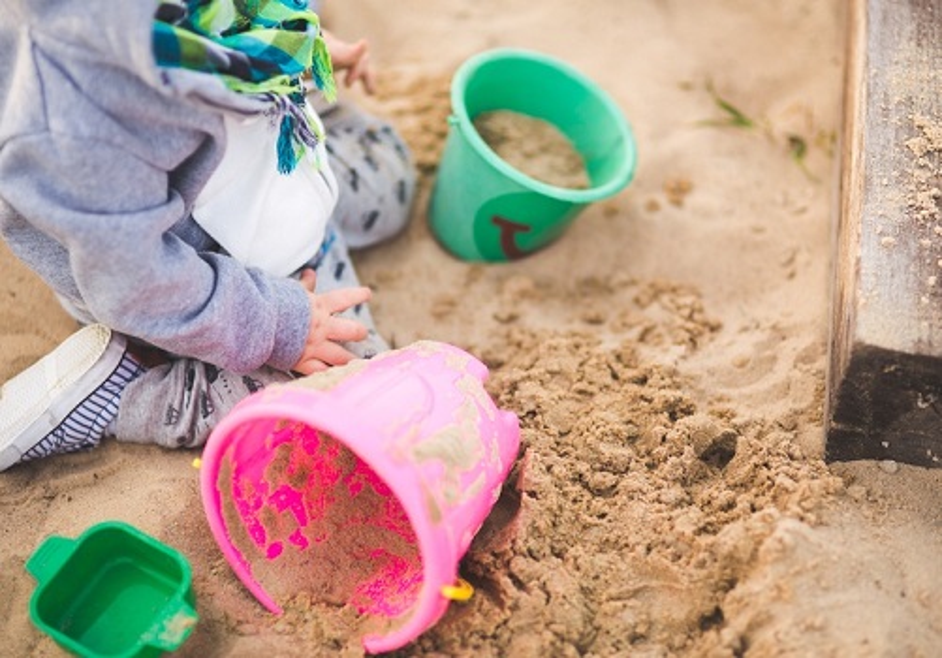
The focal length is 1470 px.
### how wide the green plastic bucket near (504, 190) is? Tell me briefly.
The green plastic bucket near (504, 190): about 7.0 inches.

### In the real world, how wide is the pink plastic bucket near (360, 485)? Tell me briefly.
Around 7.0 inches, I'd say.

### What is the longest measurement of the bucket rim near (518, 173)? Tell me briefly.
Best guess, 6.2 inches.

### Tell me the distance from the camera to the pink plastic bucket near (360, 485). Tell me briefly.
The depth is 39.8 inches.

